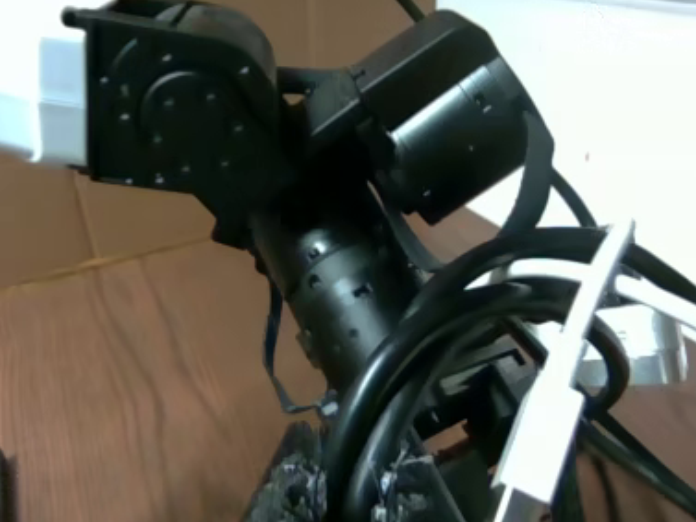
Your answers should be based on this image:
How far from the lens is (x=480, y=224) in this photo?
3.273ft

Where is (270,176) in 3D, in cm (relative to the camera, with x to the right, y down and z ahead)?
(-2.7, -3.0, 21.0)

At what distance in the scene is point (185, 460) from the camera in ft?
1.901

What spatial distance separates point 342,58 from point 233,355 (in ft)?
1.666

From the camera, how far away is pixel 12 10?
181 millimetres

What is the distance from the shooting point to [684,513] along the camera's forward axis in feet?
1.686

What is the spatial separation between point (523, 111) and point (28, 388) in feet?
2.172

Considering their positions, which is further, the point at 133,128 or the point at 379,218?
the point at 379,218

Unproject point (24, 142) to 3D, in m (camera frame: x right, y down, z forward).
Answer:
(-0.108, -0.039, 0.196)

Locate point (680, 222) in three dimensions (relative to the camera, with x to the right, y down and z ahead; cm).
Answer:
(37.9, -4.4, 69.0)

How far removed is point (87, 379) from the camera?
0.689 m

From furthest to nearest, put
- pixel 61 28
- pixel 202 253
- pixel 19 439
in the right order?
pixel 202 253, pixel 19 439, pixel 61 28

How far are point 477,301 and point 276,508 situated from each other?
0.050 metres

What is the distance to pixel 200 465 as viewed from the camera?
574mm

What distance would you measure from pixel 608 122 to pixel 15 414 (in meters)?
0.772

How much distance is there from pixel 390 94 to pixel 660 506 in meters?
0.481

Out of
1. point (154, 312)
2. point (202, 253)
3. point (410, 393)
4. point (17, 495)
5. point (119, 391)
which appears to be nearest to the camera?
point (410, 393)

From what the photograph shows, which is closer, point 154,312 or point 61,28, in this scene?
point 61,28

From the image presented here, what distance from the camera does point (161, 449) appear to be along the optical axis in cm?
59.2

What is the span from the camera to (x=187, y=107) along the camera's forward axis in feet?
0.634

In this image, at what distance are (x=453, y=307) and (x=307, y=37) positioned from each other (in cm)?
88.5

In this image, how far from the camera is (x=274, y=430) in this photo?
0.611 m

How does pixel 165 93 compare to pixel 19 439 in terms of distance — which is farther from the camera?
pixel 19 439
